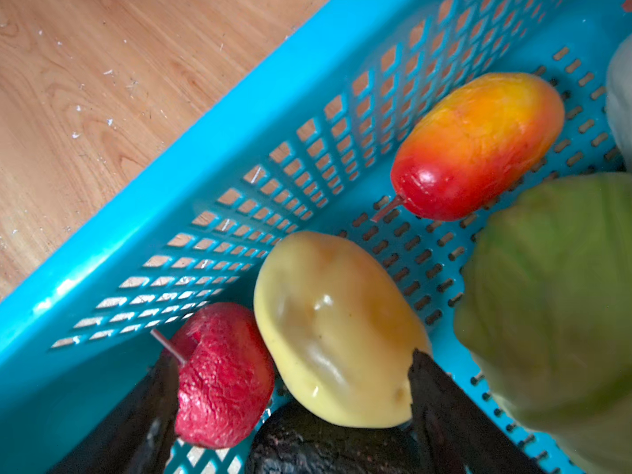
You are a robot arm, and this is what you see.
[request] gripper has to go right for the red fruit at (226, 380)?
A. No B. Yes
[reply] A
[request] gripper has to go right for the teal basket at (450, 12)?
A. No B. Yes
[reply] B
[request] gripper has to go right for the green cabbage?
A. No B. Yes
[reply] B
[request] find the forward offset of the teal basket from the fingertips along the approach axis
A. 4.5 centimeters B. 9.3 centimeters
[reply] A
[request] In the wrist cam view, is the teal basket up or down from where the gripper points, and by how much?
A. 9.4 centimeters up B. 9.4 centimeters down
[reply] A
[request] What's the approach distance from the fingertips to the red fruit at (226, 380)?
A. 1.9 centimeters B. 3.2 centimeters
[reply] A
[request] Up or down, and how much, to bring the fingers in line with the red fruit at (226, 380) in the wrist camera picture?
A. 3.3 centimeters down B. 3.3 centimeters up
[reply] A
